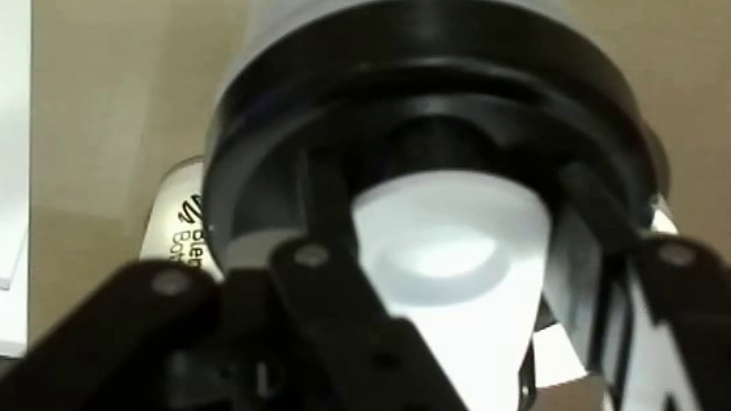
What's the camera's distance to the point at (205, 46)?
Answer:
42.2 centimetres
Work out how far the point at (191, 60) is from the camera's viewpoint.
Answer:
42.9 centimetres
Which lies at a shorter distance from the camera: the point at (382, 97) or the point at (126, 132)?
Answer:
The point at (382, 97)
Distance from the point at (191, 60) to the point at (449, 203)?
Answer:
29.0 centimetres
